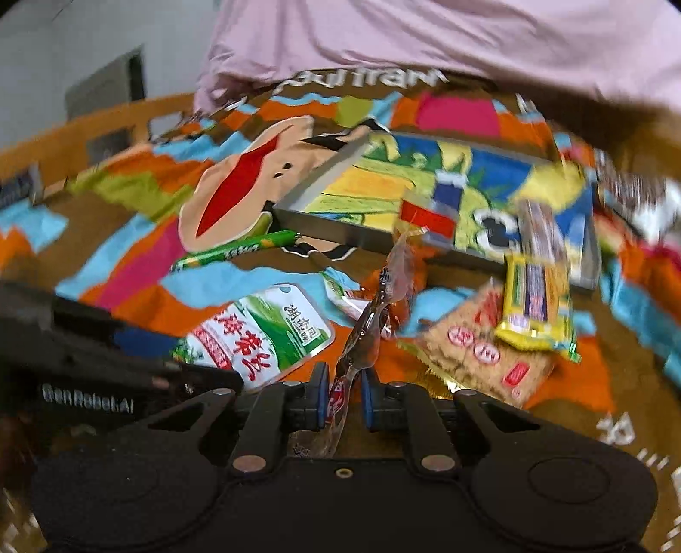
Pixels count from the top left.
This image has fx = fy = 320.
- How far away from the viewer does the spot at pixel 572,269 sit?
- around 10.1 in
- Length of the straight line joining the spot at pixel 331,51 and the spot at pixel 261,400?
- around 32.6 in
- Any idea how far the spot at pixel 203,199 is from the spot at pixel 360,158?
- around 10.0 in
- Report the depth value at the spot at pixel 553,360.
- around 6.2 in
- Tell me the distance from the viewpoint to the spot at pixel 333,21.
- around 25.7 in
